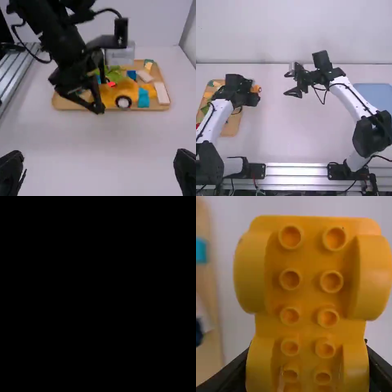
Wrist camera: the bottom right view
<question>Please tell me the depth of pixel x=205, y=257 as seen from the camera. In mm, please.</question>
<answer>About 229 millimetres</answer>
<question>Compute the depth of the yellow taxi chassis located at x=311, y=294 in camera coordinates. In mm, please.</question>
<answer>About 70 millimetres</answer>
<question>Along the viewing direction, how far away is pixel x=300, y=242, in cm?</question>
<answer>About 6.4 centimetres</answer>
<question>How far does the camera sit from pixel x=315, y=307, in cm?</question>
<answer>About 7.1 centimetres</answer>
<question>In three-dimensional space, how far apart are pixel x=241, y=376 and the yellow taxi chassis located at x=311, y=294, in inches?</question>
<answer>About 1.9 inches</answer>
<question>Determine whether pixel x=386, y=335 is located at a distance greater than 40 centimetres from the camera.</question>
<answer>No</answer>
